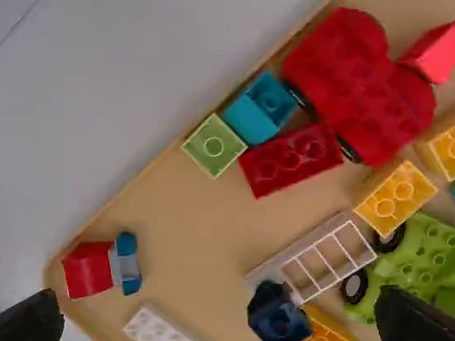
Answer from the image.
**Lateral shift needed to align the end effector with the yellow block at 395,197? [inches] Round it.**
right by 5

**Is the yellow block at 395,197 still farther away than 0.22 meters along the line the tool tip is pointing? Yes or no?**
No

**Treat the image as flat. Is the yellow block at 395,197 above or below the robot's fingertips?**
Above

